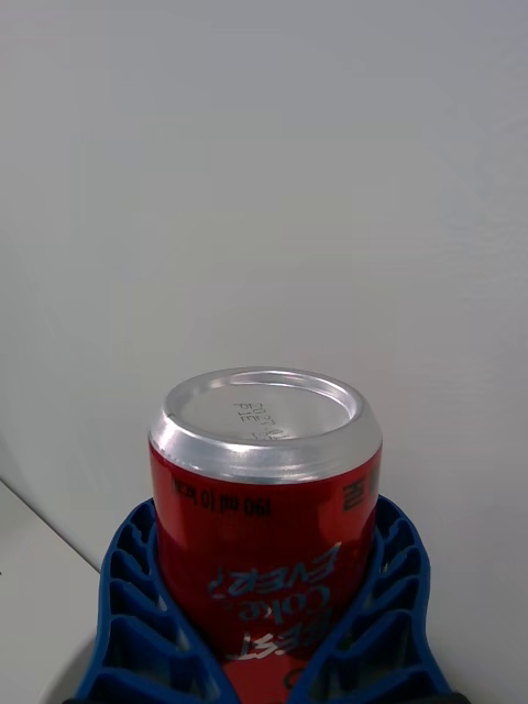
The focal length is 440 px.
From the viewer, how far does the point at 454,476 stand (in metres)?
0.203

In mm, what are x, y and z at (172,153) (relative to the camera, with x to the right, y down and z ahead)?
(-53, -121, 259)

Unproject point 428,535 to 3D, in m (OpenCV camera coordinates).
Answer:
(0.088, 0.094, 0.225)

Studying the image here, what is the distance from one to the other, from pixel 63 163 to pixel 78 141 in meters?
0.031

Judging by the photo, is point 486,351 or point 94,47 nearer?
point 486,351

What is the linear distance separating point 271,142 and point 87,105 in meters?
0.168

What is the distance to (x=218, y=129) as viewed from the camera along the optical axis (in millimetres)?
231

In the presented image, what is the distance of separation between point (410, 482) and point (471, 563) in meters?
0.049

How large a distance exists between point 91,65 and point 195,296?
17.0cm

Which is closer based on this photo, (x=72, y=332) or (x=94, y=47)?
(x=94, y=47)

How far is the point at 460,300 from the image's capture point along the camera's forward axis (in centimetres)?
17.5

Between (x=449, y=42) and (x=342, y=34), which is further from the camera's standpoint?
(x=342, y=34)

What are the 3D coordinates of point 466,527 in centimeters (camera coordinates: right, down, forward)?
(10.1, 8.4, 20.8)

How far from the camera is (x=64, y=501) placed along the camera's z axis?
1.896ft

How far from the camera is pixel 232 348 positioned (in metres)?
0.274

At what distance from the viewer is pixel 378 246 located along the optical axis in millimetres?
191

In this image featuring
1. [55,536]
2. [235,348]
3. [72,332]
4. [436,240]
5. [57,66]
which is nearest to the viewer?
[436,240]

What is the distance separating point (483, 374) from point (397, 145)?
0.329 feet

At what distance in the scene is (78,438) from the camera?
0.476 m

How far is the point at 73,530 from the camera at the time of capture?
59.3 centimetres

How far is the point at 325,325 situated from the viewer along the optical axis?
0.731 feet

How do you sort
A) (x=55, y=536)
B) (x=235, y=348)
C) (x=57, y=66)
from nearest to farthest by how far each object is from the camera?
(x=235, y=348) < (x=57, y=66) < (x=55, y=536)

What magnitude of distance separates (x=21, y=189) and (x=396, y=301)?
1.220 feet
